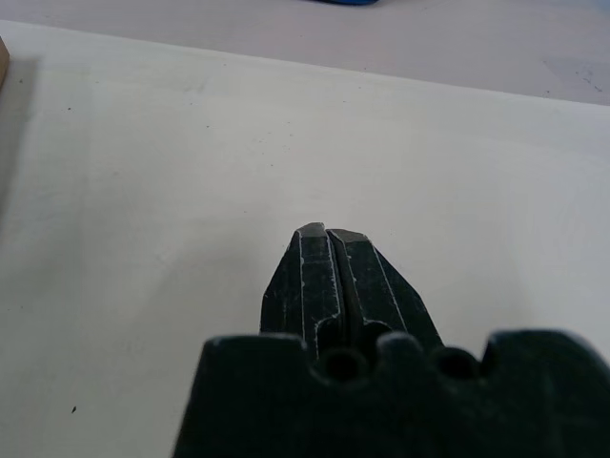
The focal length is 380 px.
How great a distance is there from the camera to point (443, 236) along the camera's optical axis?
148mm

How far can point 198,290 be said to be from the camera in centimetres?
12.7

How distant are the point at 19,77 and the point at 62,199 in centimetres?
9.3

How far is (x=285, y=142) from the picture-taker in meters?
0.180

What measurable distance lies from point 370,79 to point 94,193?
0.512ft

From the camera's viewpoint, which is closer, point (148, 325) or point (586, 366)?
point (586, 366)

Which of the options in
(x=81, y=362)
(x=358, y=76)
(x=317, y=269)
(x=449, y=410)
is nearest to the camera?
(x=449, y=410)

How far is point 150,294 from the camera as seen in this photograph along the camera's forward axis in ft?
0.412

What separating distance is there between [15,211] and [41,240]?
0.020m

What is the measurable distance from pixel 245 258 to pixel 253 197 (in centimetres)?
3.0

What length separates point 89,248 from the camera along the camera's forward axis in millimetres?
136

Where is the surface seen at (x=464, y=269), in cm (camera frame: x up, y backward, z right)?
(-1.5, -13.8, 6.1)

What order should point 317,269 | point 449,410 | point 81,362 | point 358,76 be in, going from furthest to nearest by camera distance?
point 358,76
point 81,362
point 317,269
point 449,410

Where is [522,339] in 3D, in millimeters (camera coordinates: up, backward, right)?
(-18, -62, 37)

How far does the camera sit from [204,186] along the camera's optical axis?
157 mm

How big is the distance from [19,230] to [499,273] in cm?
18.0

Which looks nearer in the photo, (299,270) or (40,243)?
(299,270)

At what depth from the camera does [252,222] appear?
146 millimetres

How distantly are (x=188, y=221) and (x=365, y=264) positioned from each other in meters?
0.090

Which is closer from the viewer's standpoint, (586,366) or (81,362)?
(586,366)

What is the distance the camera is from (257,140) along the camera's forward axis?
0.588 feet

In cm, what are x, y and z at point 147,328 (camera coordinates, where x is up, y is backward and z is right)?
(-3.2, -11.9, -4.8)

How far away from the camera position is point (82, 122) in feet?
0.576
